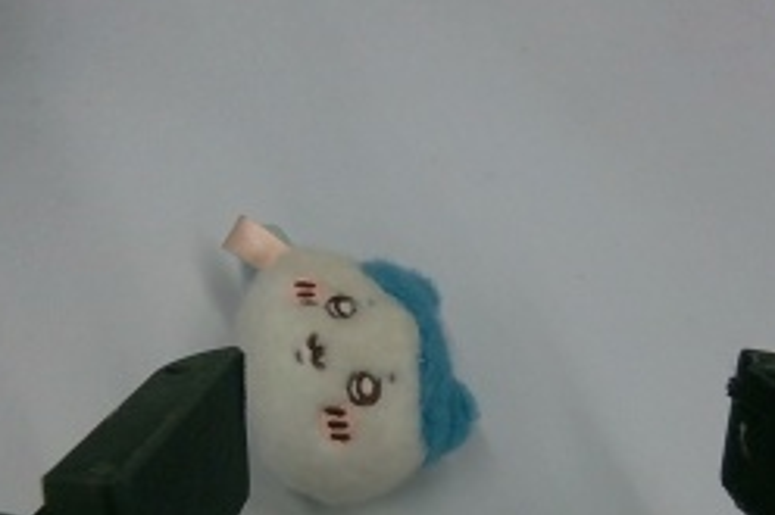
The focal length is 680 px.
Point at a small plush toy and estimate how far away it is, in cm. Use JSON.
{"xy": [360, 404], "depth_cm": 15.1}
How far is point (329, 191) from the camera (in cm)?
21.6
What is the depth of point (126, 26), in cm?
22.1
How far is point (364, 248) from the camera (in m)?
0.210
